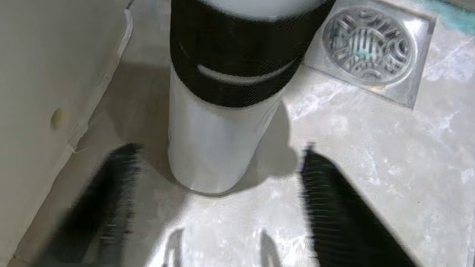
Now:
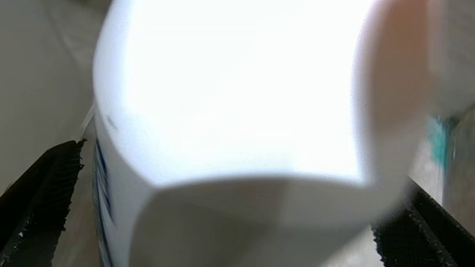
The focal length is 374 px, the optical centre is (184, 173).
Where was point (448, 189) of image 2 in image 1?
out of view
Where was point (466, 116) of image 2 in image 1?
out of view
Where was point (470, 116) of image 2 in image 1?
out of view
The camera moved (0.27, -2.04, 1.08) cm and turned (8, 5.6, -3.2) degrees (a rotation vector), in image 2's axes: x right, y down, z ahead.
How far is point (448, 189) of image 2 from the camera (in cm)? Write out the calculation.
Same point in image 1: out of view, so can't triangulate
Depth by eye ≈ 33.7 cm
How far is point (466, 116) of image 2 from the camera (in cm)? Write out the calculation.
Same point in image 1: out of view, so can't triangulate
Depth by eye ≈ 35.4 cm
